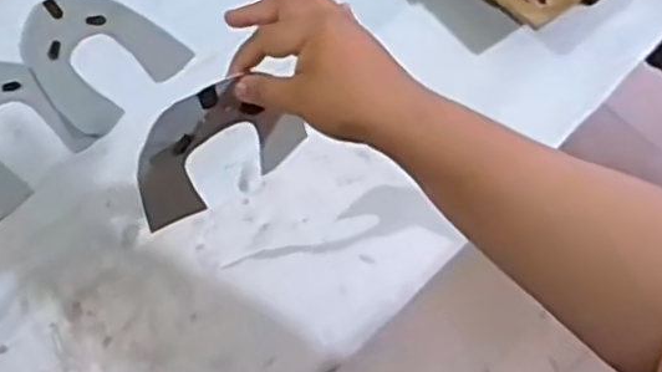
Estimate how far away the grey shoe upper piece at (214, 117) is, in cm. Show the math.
Opposite edges: (144, 214), (303, 122)
True size ≈ 14.1 cm
Apparent size = √((303 - 144)² + (214 - 122)²) = 184 px
Focal length ≈ 780 px
Depth = focal length · true size / apparent size = 780 · 14.1 / 184 = 59.8 cm
